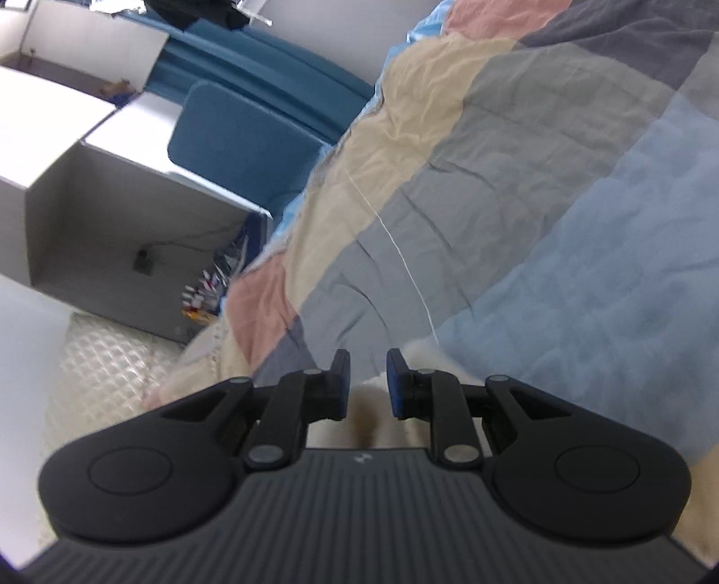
The camera sees the patchwork blanket at pixel 516,188 at a depth of 20.4 cm.
From where the picture was taken, the blue cushion at pixel 237,135 is about 103.0 cm away.
The extra depth of pixel 235,114 over pixel 587,405 is 84.6 cm.
The distance between the lens and pixel 415,333 is 24.9 cm.
